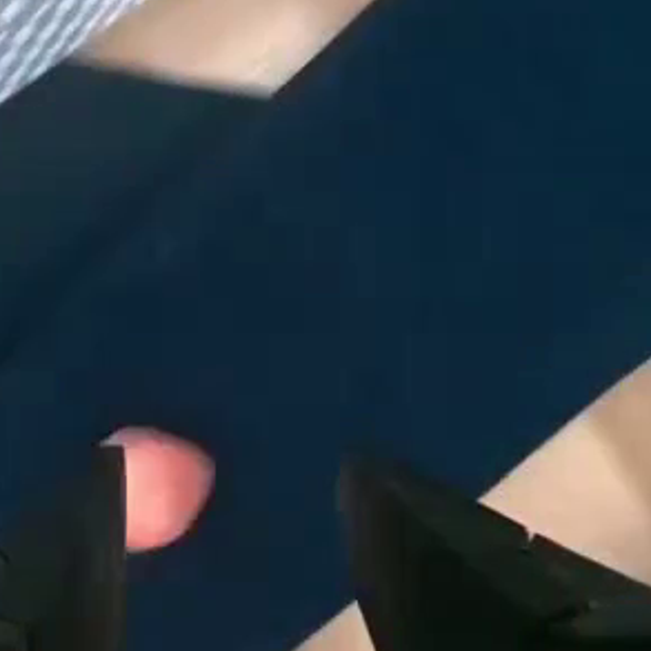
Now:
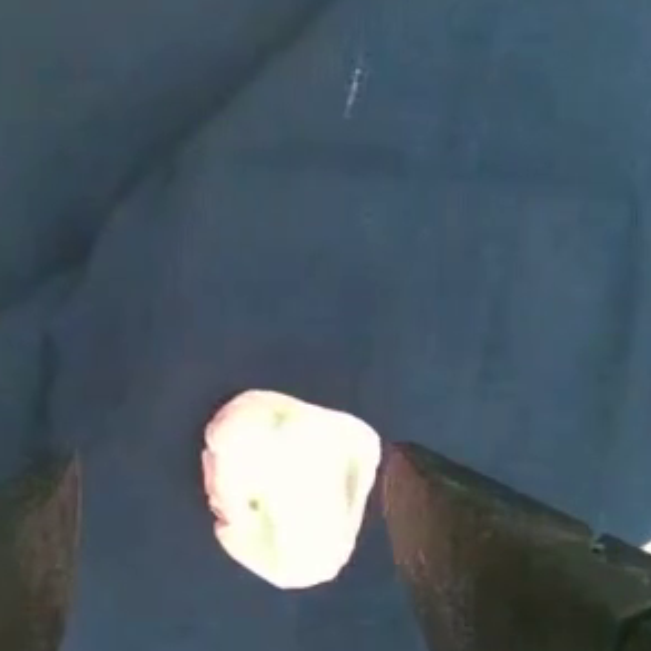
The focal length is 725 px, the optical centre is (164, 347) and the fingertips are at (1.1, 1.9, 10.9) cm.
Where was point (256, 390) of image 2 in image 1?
[131, 425]
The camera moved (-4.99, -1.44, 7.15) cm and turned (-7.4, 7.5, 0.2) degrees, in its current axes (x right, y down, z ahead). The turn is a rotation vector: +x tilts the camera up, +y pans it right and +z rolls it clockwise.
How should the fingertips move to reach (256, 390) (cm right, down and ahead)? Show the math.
In image 1: (131, 425)
Lens distortion: small
With the camera's turn undone = (131, 425) rotated by (7.4, -7.5, -0.2) degrees = (35, 332)
Parallax in x = 35 - 256 = -221 px
Pixels from centre = 35 - 164 = -129 px
Depth = (focal length · move right - pixels from centre · move ahead) / parallax = (725 · (-4.99) - (-129) · 7.15) / (-221) = (-3617.75 - (-922.35)) / (-221) = -2695.4 / (-221) = 12.2 cm
Right of the camera = (x - centre x) · depth / focal length = (256 - 164) · 12.2 / 725 = 1.5 cm
Down from the camera = (y - centre y) · depth / focal length = (390 - 347) · 12.2 / 725 = 0.7 cm
Offset = (right, down, depth) - fingertips = (1.5, 0.7, 12.2) - (1.1, 1.9, 10.9) = (0.4, -1.2, 1.3) cm
Between the fingers? no
